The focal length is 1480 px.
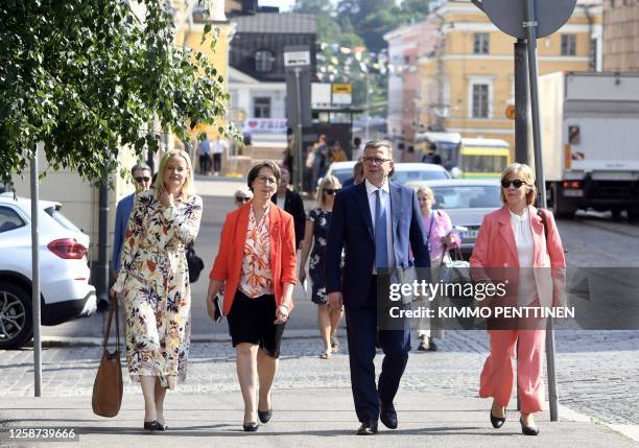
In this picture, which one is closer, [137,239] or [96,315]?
[137,239]

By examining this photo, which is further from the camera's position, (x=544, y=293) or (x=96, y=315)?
(x=96, y=315)

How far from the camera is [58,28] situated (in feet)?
27.2

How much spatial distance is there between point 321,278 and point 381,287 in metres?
4.79

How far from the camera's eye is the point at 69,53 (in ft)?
28.8

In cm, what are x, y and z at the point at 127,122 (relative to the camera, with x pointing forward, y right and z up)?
(911, -118, 62)

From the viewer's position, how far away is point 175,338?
888cm

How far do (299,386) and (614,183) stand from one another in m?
23.9

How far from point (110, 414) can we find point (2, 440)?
2.32 feet

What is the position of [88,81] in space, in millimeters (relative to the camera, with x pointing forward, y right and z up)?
(8898, -1389, 853)

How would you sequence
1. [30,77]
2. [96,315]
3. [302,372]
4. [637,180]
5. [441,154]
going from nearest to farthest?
1. [30,77]
2. [302,372]
3. [96,315]
4. [637,180]
5. [441,154]

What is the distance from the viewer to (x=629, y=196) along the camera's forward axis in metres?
34.7

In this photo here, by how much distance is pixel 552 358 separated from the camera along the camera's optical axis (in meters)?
9.17

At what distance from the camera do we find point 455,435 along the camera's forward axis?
8555 mm

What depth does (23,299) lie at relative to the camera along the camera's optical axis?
14102 millimetres

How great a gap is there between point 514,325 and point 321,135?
33.4 meters

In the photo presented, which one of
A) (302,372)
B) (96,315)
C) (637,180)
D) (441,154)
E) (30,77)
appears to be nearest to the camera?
(30,77)

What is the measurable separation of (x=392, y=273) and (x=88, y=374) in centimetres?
485

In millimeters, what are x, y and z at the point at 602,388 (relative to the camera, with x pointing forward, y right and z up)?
(11125, 2128, -1239)

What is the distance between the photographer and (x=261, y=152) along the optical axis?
69.8 m

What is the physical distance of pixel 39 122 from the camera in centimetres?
839

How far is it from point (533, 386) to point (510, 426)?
0.55 metres
